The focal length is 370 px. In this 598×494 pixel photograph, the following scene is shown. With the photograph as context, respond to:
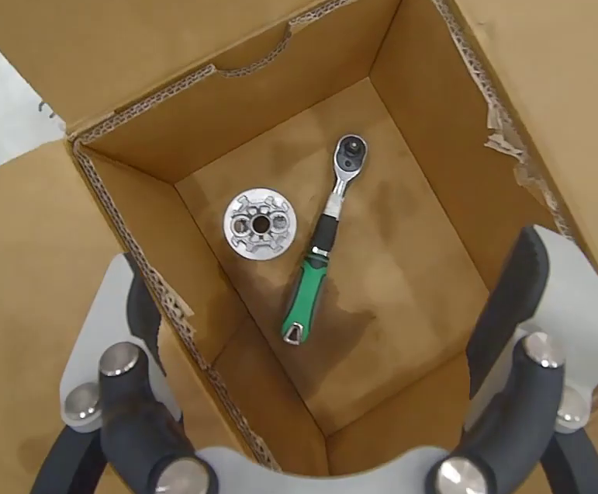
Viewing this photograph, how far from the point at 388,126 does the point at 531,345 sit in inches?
12.67

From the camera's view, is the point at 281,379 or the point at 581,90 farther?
the point at 281,379

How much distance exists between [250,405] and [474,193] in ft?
0.74

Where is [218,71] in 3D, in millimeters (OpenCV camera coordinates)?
(-49, -101, 219)

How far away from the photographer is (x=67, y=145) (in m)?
0.21

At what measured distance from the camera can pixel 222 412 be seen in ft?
0.69

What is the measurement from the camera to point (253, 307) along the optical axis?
1.203 feet

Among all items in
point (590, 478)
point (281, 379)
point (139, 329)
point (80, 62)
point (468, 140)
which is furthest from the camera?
point (281, 379)

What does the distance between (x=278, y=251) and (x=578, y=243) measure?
8.41 inches

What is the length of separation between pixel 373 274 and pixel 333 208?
0.253ft

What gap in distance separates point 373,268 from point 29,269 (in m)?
0.27

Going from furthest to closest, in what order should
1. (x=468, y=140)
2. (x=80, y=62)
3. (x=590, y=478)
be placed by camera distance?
(x=468, y=140) → (x=80, y=62) → (x=590, y=478)

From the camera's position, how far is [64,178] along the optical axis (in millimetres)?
202

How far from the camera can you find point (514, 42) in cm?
19.7

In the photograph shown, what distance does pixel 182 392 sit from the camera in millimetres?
205

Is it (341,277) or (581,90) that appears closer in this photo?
(581,90)

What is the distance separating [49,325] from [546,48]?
305 mm

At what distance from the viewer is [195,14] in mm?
191

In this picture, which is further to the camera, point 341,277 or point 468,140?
point 341,277

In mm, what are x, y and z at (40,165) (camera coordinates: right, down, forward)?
(-132, -41, 200)

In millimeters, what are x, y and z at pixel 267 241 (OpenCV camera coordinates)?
(-25, 0, 310)

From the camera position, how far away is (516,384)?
70 mm

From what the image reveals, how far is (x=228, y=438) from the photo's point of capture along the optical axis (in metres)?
0.21
